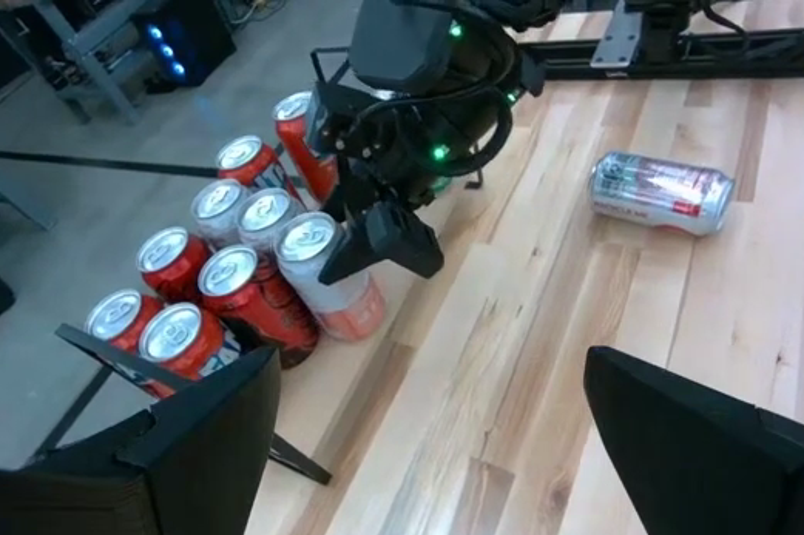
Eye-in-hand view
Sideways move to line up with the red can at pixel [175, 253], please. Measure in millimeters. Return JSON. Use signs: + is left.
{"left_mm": 204}
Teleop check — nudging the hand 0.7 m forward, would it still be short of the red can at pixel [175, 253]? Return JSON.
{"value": false}
